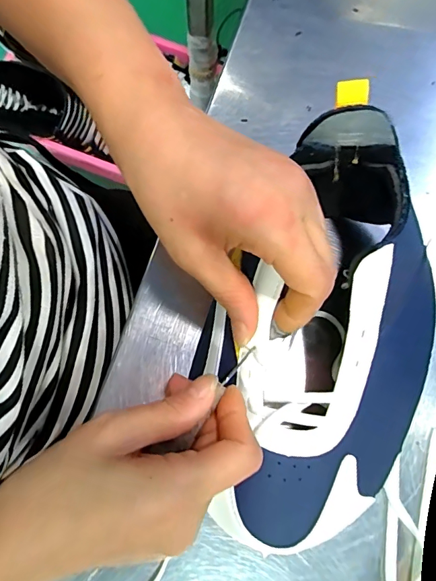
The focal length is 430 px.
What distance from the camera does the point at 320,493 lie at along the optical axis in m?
0.235

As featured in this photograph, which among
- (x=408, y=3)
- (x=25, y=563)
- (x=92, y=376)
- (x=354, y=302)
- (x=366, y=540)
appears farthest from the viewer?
(x=408, y=3)

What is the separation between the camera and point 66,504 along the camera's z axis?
0.566 feet

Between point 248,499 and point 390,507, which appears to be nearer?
point 248,499

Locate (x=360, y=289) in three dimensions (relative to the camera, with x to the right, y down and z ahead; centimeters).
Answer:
(7.1, 0.0, 21.6)

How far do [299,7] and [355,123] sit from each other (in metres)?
0.190

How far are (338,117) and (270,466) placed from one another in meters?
0.188

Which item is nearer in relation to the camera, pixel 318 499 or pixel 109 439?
pixel 109 439

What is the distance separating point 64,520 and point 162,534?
3.9cm

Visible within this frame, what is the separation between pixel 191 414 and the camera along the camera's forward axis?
208 millimetres

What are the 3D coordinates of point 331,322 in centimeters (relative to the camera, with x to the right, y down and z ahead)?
(7.2, 2.1, 27.5)

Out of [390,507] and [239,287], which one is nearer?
[239,287]

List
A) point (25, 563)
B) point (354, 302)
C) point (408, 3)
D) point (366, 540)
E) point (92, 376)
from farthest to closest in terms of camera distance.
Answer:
point (408, 3)
point (92, 376)
point (366, 540)
point (354, 302)
point (25, 563)

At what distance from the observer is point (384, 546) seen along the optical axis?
0.846 feet

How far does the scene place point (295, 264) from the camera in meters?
0.186

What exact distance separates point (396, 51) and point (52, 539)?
1.286ft

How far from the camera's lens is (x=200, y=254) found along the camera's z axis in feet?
0.668

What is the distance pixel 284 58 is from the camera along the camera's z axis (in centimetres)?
34.4

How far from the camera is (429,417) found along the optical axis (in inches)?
10.78

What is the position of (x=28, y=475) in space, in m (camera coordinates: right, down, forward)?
(-0.078, 0.076, 0.179)

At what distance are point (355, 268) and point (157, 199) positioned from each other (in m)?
0.101

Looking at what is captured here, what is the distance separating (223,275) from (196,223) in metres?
0.031

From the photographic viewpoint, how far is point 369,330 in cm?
22.2
